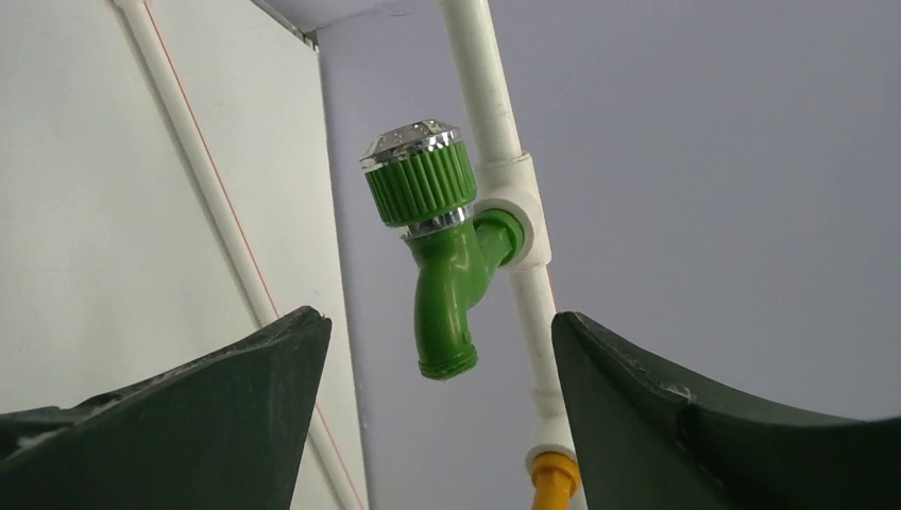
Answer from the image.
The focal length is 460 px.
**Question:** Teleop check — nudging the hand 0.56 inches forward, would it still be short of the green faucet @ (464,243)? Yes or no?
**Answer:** Yes

